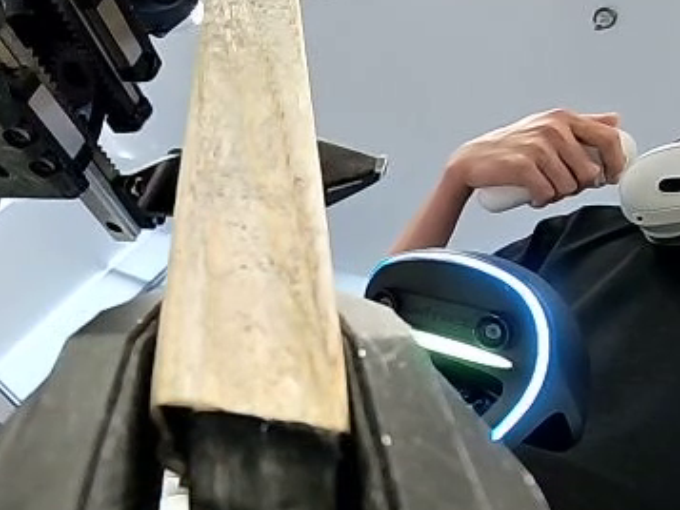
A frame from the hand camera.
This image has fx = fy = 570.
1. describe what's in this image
A long pale wood-like piece is held in a dark gripper, with black mechanical parts at upper left, a glowing robot head on the right, and a person in dark clothing behind it holding a white controller.
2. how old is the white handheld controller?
Can't tell from the photo.
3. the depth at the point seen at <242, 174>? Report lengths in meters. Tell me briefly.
Roughly 0.089 meters.
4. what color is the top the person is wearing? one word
Black
